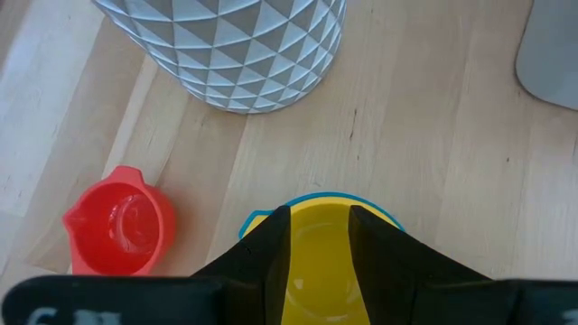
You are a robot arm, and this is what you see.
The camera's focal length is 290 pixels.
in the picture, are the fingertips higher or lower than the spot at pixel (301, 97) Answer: lower
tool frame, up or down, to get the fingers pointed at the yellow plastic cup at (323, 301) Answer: down
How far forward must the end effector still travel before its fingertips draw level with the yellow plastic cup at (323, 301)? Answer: 0.035 meters
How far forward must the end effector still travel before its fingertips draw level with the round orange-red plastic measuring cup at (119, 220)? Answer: 0.075 meters
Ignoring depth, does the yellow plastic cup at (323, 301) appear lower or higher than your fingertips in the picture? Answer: lower
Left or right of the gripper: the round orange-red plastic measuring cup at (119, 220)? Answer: left
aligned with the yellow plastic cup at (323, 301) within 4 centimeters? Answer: no
